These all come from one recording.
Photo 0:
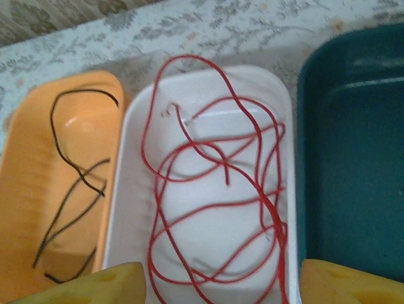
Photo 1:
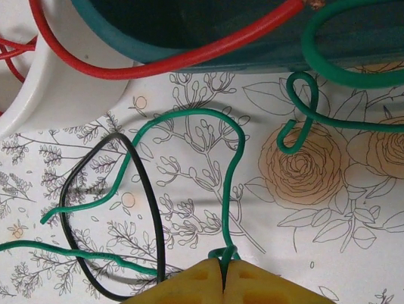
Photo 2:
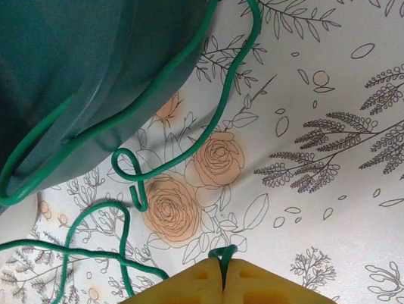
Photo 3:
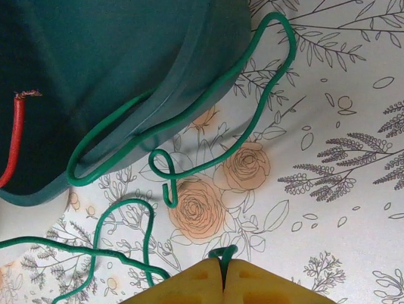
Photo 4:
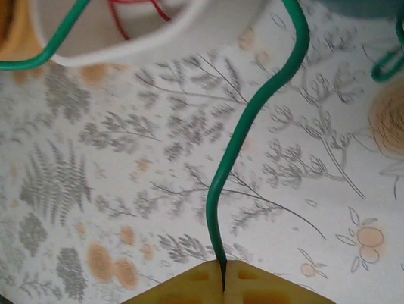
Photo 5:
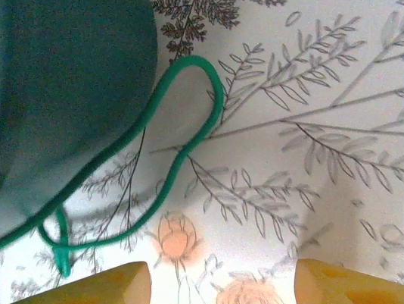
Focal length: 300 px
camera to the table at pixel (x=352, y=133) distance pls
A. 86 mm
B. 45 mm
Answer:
A
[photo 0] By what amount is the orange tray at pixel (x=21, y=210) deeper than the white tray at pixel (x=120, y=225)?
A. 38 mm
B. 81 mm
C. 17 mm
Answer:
B
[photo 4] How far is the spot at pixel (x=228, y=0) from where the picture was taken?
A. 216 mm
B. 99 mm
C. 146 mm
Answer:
C
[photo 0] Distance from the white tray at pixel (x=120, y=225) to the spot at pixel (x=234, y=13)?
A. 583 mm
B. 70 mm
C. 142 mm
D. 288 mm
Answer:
D
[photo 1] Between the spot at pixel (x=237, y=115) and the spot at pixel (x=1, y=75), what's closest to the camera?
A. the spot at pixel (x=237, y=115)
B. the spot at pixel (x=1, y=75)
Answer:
A
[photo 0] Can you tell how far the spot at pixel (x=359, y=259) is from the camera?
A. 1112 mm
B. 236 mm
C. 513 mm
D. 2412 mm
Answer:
B
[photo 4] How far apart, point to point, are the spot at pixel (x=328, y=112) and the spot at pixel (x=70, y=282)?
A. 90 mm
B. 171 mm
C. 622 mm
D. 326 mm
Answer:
D
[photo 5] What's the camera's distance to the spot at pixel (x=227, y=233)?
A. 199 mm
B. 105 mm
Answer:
B
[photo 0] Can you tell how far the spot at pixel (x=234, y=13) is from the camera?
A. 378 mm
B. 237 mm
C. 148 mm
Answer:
A
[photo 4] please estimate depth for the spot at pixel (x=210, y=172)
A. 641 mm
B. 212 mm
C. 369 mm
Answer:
B
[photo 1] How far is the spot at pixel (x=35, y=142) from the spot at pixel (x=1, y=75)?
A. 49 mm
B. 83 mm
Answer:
A
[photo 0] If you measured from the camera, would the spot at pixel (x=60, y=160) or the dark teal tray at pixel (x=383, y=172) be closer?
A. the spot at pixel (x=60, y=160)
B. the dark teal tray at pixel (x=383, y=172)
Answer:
B
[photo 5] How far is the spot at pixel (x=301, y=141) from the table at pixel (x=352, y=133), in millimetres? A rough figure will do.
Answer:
15 mm
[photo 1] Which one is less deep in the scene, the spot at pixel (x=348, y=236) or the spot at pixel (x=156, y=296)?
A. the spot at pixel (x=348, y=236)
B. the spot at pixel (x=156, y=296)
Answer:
B
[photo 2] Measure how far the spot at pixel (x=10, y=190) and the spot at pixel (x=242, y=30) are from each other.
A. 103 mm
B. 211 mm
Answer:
A
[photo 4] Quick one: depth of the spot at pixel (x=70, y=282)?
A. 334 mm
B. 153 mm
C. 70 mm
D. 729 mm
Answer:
A
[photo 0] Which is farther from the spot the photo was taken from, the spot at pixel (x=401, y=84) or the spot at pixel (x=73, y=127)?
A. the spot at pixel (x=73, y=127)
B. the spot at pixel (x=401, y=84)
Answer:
A
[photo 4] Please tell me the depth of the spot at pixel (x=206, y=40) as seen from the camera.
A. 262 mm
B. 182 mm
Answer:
B
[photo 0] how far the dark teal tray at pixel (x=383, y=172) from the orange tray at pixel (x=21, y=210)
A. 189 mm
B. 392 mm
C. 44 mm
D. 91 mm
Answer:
B
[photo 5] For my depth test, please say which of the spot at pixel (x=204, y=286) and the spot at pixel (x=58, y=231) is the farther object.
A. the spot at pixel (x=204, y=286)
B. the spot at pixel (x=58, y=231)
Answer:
B
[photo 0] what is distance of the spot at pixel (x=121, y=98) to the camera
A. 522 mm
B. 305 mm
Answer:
B
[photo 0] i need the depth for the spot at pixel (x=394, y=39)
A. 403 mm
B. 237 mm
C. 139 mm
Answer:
B
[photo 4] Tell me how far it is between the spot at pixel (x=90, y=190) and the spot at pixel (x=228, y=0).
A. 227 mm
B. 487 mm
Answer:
A
